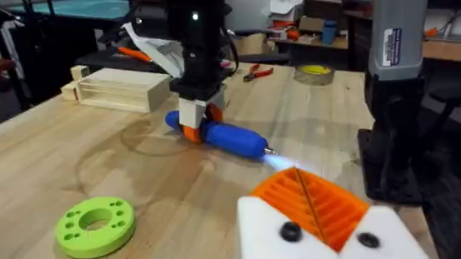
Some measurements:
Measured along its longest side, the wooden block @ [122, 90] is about eight inches.
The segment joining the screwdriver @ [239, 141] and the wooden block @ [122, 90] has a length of thirteen inches.
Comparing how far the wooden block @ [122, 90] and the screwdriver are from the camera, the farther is the wooden block.
